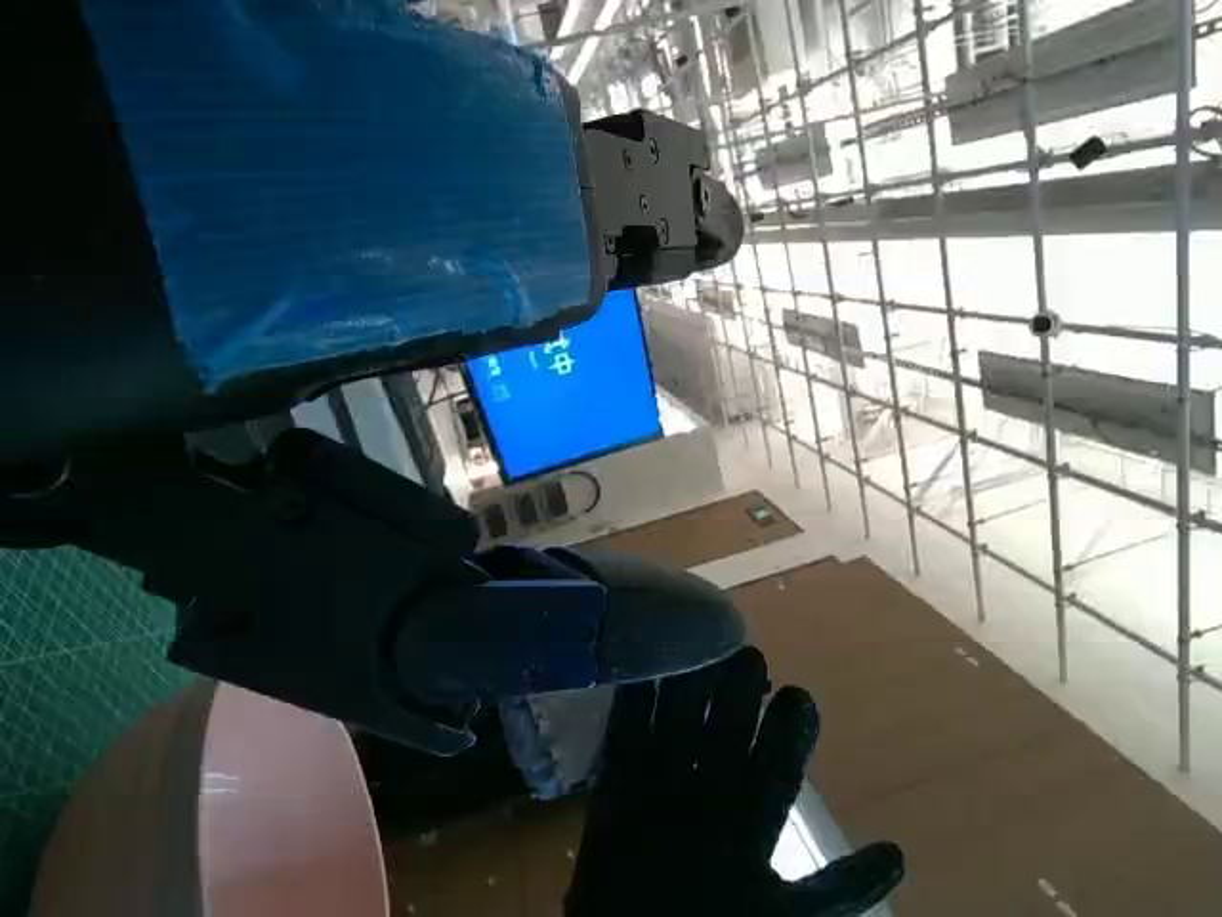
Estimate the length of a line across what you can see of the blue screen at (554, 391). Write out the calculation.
Physical size ≈ 33.6 cm
Endpoints: (482, 415), (649, 360)
Apparent size = √((649 - 482)² + (415 - 360)²) = 176 px
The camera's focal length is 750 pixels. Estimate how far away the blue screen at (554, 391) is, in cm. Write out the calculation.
Depth = focal length × physical size / apparent size = 750 × 33.6 / 176 = 143.2 cm
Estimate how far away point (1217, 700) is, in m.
2.560
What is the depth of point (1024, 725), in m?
2.593
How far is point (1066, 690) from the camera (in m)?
2.745
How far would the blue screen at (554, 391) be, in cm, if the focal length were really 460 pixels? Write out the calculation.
Depth = focal length × physical size / apparent size = 460 × 33.6 / 176 = 87.8 cm
